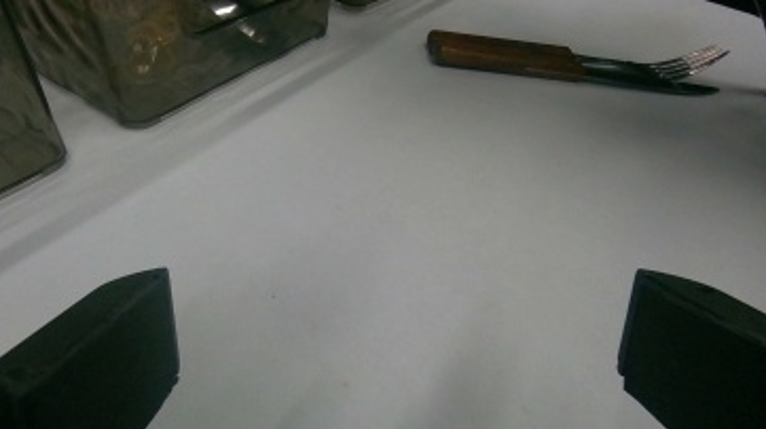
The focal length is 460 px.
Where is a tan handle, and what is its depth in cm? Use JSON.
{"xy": [460, 49], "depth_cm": 27.8}
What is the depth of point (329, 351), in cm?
15.1
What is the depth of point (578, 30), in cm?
35.5
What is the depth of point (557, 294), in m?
0.18
